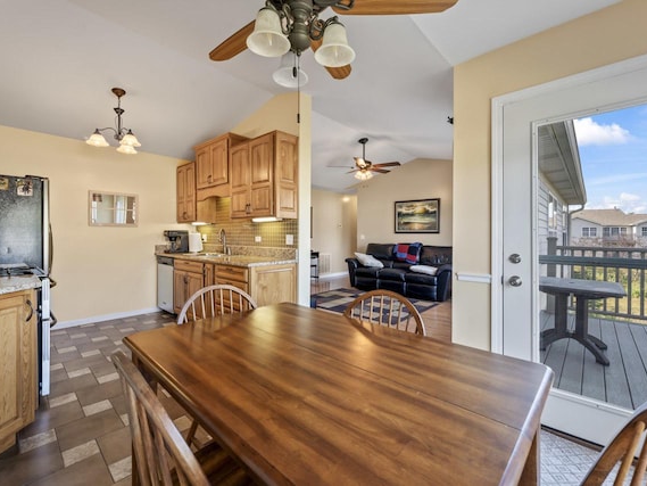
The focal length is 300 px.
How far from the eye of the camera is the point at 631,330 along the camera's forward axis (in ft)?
5.51

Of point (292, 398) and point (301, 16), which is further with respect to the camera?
point (301, 16)

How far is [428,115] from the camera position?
3.58 meters

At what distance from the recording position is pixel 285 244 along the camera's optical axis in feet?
11.8

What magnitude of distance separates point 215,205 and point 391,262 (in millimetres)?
3893

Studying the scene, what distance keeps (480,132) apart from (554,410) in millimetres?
1852

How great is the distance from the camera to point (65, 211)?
12.5 feet

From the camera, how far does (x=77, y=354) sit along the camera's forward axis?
3022 mm

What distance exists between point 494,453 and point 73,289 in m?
4.89

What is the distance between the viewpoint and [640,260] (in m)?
1.65

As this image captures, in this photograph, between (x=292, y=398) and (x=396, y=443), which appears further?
(x=292, y=398)

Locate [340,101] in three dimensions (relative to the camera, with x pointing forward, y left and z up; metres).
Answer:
(3.54, -0.20, 1.66)

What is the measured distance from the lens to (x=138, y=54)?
290cm

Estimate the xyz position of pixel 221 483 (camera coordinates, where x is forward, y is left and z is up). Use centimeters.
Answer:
(91, 31, -73)

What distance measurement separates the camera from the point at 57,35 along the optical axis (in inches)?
103

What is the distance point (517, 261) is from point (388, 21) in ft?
5.96

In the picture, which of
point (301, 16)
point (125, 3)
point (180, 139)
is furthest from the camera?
point (180, 139)

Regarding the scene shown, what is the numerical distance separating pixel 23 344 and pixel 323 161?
5.56 m

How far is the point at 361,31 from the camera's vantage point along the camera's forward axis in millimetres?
2151

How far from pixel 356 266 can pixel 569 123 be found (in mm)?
5056

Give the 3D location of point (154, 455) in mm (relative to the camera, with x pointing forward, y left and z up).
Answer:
(687, 390, -489)

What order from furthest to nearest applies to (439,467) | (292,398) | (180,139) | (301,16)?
(180,139)
(301,16)
(292,398)
(439,467)
